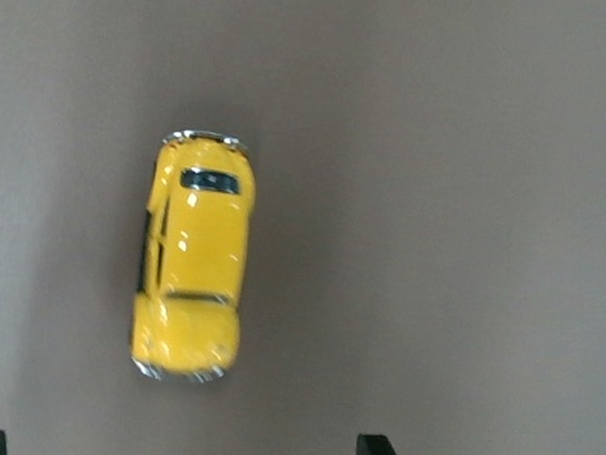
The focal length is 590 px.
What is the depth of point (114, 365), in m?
0.275
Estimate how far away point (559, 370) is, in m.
0.328
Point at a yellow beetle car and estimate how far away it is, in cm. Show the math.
Position in the image: (191, 256)
Edges: (180, 374), (206, 134)
Size in pixels = √((206 − 180)² + (374 − 134)²) = 241 px
True size ≈ 10.3 cm
Distance = focal length × true size ÷ size in pixels = 590 × 10.3 ÷ 241 = 25.2 cm
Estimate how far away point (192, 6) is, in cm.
27.9
